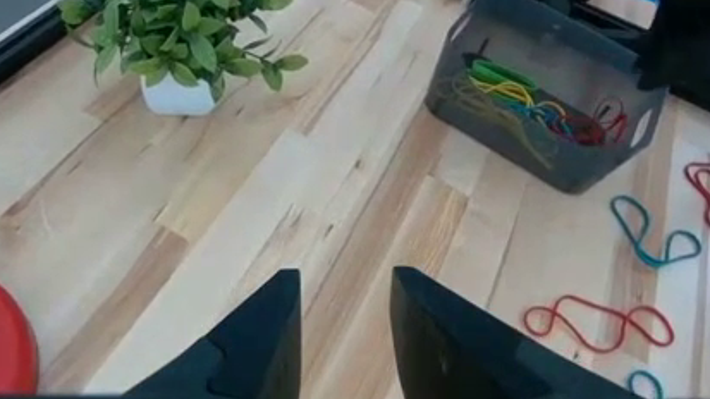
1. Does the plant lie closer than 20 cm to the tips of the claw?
no
